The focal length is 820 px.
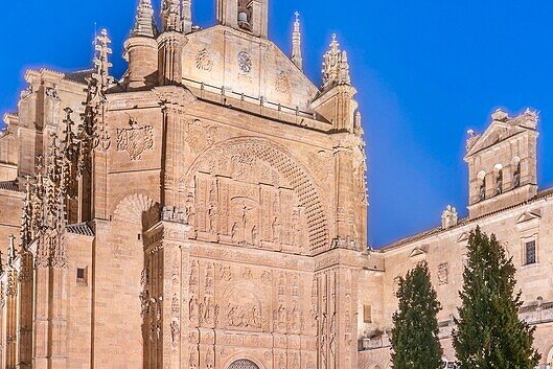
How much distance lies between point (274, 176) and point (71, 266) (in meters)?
11.4

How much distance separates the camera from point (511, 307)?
56.5 feet

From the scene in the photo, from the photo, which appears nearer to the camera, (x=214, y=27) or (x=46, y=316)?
(x=46, y=316)

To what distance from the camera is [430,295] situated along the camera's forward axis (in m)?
20.0

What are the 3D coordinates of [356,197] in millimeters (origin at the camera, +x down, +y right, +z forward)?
(648, 4221, 43009)

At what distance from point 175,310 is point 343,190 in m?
11.3

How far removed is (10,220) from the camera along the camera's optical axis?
5591 cm

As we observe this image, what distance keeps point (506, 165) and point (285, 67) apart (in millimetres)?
12851

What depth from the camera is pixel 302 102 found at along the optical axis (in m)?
44.4

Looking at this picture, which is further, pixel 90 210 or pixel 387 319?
pixel 387 319

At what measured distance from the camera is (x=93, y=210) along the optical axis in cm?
3657

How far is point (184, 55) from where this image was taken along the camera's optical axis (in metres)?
40.6

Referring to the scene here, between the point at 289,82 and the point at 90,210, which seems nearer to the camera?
the point at 90,210

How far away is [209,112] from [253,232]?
6.22m

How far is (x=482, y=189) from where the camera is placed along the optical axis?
1761 inches

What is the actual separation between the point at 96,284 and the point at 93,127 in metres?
6.92

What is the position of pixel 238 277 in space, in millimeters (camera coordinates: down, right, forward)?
(4480, -1797, 39719)

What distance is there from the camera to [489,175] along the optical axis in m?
44.3

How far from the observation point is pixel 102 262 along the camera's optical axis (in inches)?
1430

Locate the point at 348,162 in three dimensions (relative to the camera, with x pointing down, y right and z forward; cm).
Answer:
(-114, 375, 4269)

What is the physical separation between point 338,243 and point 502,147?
10.6 metres
